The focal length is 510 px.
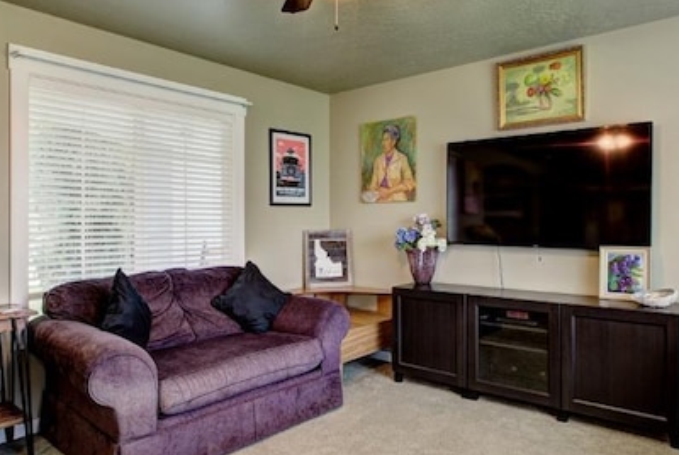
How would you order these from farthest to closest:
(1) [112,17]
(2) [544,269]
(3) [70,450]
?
(2) [544,269]
(1) [112,17]
(3) [70,450]

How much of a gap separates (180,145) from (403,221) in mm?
1963

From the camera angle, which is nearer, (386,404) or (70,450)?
(70,450)

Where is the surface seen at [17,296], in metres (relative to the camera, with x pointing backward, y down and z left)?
(-2.86, 0.39, 1.84)

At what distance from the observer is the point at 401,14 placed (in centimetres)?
302

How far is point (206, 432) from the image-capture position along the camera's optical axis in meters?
2.53

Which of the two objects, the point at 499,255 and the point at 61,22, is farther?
the point at 499,255

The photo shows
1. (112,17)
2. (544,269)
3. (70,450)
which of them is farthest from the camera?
(544,269)

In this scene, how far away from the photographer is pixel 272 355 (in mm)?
2887

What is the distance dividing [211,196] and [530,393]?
2.66m

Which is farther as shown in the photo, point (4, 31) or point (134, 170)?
point (134, 170)

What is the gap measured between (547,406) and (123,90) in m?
3.42

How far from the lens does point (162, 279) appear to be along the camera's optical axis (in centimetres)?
324

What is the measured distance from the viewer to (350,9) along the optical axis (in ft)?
9.65

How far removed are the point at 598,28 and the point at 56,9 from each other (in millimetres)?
3336

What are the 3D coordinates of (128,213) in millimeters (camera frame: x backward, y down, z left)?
(-3399, -98, 1436)

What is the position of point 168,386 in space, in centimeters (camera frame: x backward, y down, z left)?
(-239, 75, 81)

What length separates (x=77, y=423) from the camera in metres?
2.51

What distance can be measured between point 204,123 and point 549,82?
254cm

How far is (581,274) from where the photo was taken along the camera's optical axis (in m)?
3.50

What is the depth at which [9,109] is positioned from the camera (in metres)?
2.83

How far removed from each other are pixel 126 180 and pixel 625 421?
341 centimetres

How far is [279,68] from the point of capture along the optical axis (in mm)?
4074
